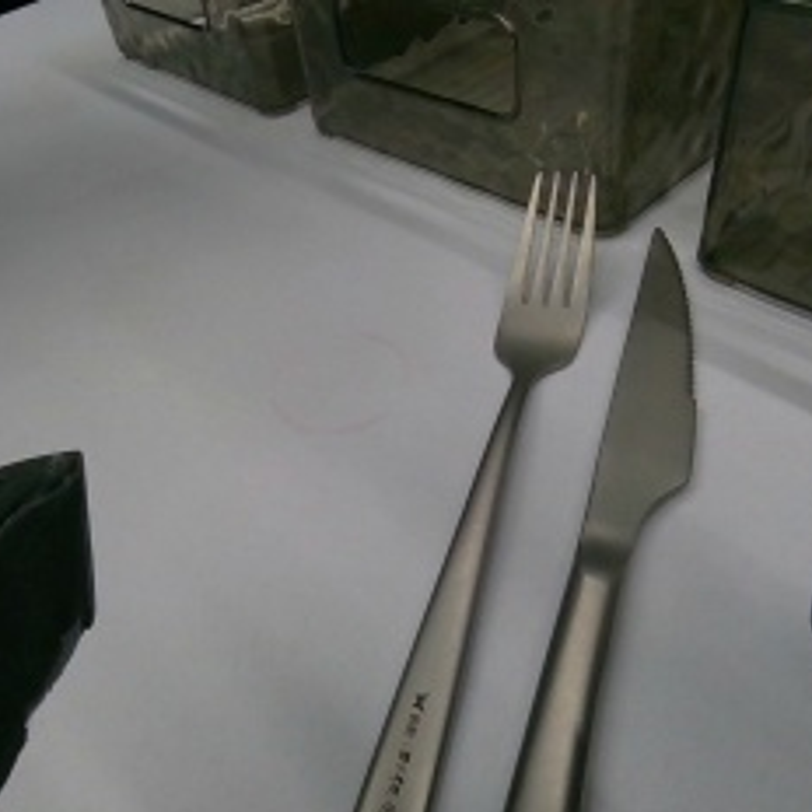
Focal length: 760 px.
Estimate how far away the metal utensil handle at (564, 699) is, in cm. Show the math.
Actual size ≈ 1.1 cm
Edges: (535, 693), (593, 705)
Apparent size = √((593 − 535)² + (705 − 693)²) = 59 px
Distance = focal length × actual size / apparent size = 760 × 1.1 / 59 = 14.2 cm
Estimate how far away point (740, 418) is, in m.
0.184
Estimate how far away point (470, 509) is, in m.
0.175
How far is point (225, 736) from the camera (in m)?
0.150
